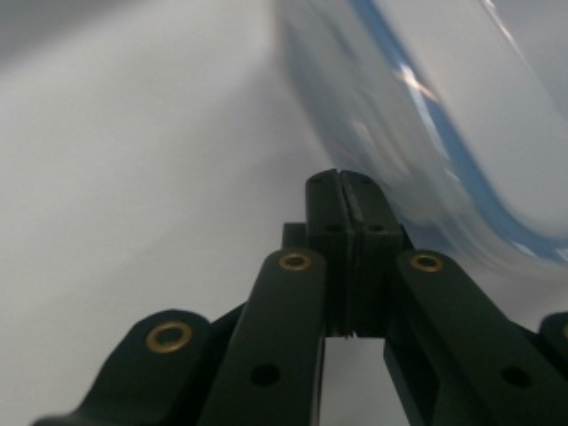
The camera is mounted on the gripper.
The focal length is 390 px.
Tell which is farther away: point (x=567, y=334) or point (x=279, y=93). Point (x=279, y=93), by depth.
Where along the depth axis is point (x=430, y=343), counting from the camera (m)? The camera is 0.061 meters from point (x=430, y=343).
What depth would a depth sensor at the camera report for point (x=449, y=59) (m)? 0.154 meters.
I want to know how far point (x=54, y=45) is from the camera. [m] Close to 0.144 meters.
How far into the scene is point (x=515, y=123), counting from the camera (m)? About 0.147 meters from the camera.
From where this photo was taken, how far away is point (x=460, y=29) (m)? Close to 0.159 meters.
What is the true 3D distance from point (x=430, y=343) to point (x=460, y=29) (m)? Around 0.149 meters.
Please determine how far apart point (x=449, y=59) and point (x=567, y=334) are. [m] That's roughly 0.129 meters.
